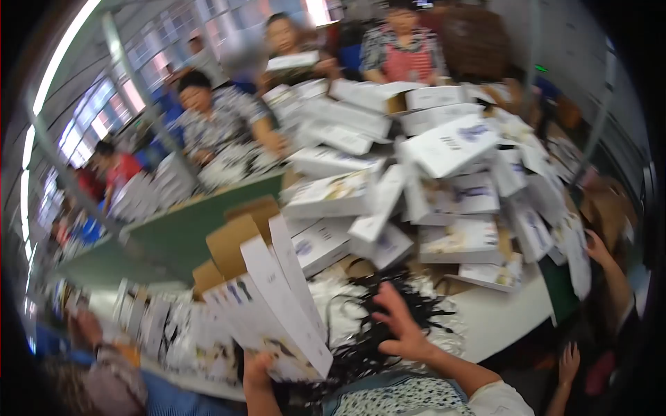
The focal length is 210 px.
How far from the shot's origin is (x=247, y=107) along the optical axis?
89.1 centimetres

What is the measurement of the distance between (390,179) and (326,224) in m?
0.208

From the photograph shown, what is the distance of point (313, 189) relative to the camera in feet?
1.637

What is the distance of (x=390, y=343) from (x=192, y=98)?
125.1 centimetres

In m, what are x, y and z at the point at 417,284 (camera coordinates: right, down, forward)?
(0.201, 0.162, 0.453)

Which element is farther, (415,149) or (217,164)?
(217,164)

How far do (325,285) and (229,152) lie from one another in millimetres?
856

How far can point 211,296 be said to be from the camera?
239mm

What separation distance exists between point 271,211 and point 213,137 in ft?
3.494

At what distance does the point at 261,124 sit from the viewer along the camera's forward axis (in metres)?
0.826

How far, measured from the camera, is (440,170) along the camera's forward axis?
1.055 feet

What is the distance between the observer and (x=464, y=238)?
40.9 cm

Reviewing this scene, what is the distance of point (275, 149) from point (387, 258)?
620 millimetres

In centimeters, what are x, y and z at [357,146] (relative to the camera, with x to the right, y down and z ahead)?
(6.0, -16.3, 48.3)

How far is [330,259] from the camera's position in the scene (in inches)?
21.20

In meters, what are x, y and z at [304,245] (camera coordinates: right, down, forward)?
(-0.072, 0.079, 0.546)

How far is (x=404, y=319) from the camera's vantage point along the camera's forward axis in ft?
0.969

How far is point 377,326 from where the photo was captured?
0.385m

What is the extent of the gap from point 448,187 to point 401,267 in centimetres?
22.4
